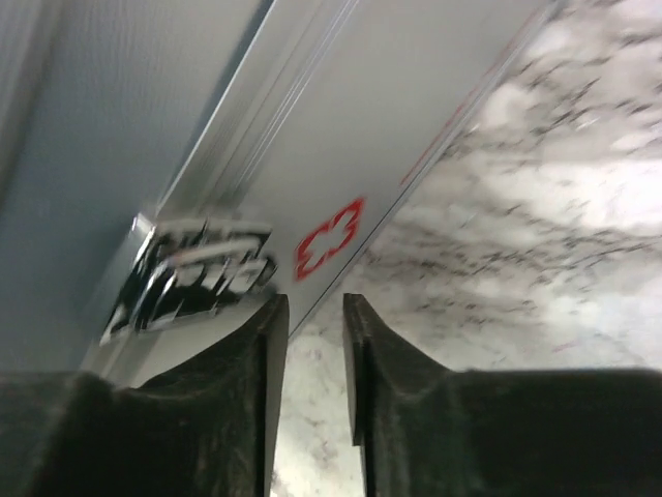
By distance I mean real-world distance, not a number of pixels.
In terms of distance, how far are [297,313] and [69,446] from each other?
0.164 meters

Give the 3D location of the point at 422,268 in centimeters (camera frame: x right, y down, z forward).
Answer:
(3.9, 0.8, 18.0)

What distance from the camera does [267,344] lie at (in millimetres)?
100

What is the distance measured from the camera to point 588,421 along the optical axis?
32mm

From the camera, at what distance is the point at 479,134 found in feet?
0.540

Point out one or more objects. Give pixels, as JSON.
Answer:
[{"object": "shiny latch", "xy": [191, 274]}]

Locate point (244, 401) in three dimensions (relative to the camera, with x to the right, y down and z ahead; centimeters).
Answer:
(-1.6, 2.8, 7.5)

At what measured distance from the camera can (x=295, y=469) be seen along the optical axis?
0.221 m

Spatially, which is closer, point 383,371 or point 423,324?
point 383,371

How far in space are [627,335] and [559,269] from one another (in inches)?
1.27

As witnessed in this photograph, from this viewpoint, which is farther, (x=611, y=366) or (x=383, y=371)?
(x=611, y=366)

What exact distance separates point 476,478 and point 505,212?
14.7cm

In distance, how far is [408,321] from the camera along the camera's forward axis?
0.606 ft

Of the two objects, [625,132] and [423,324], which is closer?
[625,132]

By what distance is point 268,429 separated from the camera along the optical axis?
0.339 feet

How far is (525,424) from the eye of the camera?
32 mm

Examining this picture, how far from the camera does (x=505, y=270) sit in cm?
16.4

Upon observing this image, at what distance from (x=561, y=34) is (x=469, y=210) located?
72mm
